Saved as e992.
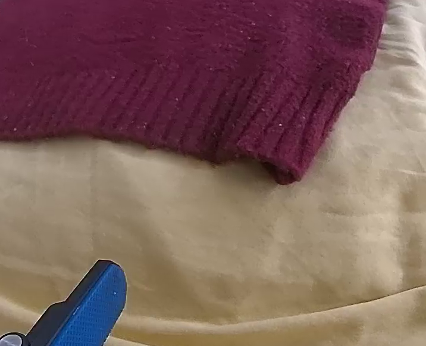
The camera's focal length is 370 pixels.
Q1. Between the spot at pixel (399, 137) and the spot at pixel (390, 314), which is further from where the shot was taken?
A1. The spot at pixel (399, 137)

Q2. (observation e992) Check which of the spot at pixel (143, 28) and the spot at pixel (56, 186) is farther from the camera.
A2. The spot at pixel (143, 28)

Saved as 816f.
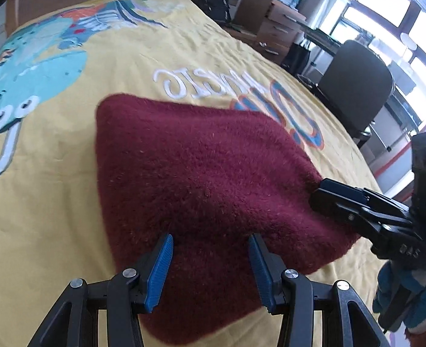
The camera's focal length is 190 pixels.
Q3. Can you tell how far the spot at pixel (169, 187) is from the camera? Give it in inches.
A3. Approximately 5.2 inches

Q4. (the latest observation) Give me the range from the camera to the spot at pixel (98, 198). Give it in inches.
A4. Approximately 6.8 inches

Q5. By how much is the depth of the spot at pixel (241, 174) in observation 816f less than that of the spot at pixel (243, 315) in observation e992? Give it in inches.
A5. 1.3 inches

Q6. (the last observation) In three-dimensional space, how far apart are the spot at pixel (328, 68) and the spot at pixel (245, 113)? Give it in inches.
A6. Approximately 40.2 inches

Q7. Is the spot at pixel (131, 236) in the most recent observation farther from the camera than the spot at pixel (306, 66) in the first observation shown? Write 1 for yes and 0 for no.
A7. 0

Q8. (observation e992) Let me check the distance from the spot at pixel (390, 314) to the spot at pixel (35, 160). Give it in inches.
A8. Approximately 10.4 inches

